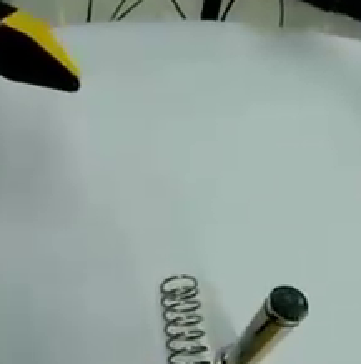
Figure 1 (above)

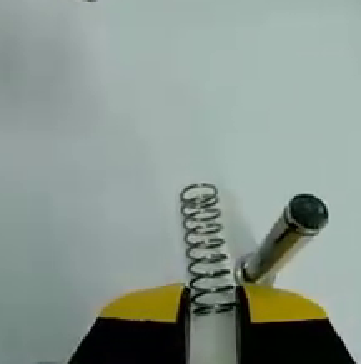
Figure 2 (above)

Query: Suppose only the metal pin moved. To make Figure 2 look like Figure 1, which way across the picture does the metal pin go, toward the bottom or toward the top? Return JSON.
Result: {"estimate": "toward the bottom"}
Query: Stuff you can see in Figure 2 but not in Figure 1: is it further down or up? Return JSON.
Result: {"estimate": "down"}
